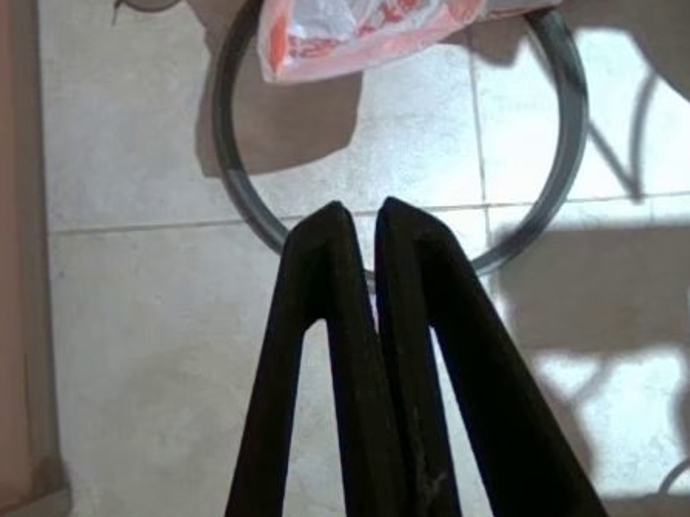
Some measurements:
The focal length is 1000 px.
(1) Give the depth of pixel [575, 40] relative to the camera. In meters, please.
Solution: about 0.730 m
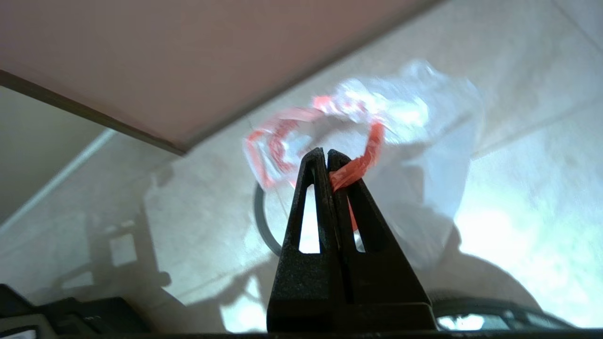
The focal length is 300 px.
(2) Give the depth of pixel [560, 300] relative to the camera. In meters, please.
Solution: about 0.444 m
